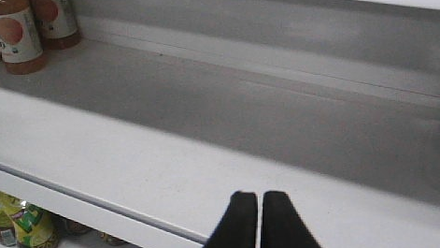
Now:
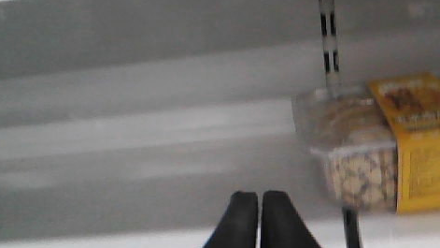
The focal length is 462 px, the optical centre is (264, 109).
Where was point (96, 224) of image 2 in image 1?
[241, 142]
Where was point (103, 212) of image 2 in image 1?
[247, 134]
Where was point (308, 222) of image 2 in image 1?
[431, 205]
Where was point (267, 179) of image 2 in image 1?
[399, 149]
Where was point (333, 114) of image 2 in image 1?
out of view
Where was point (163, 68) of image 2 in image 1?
[327, 16]
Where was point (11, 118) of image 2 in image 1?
[183, 23]
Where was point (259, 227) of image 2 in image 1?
on the gripper
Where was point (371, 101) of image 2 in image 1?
out of view
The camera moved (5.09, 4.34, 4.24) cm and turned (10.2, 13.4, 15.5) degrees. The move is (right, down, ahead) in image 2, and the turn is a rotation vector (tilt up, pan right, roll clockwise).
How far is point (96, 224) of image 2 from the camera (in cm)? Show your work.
In image 1: (241, 142)
Lens distortion: small
Corrected for the turn = (241, 142) rotated by (-10.2, -13.4, -15.5) degrees = (150, 250)
Shift in x = 150 - 96 = 54 px
Pixels from centre = 150 - 264 = -114 px
Depth = (focal length × move right - pixels from centre × move ahead) / shift = (462 × 5.09 - (-114) × 4.24) / 54 = (2351.58 - (-483.36)) / 54 = 2834.94 / 54 = 52.5 cm
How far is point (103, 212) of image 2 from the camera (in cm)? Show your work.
In image 1: (247, 134)
Lens distortion: small
Corrected for the turn = (247, 134) rotated by (-10.2, -13.4, -15.5) degrees = (154, 239)
Shift in x = 154 - 103 = 51 px
Pixels from centre = 154 - 264 = -110 px
Depth = (focal length × move right - pixels from centre × move ahead) / shift = (462 × 5.09 - (-110) × 4.24) / 51 = (2351.58 - (-466.4)) / 51 = 2817.98 / 51 = 55.3 cm
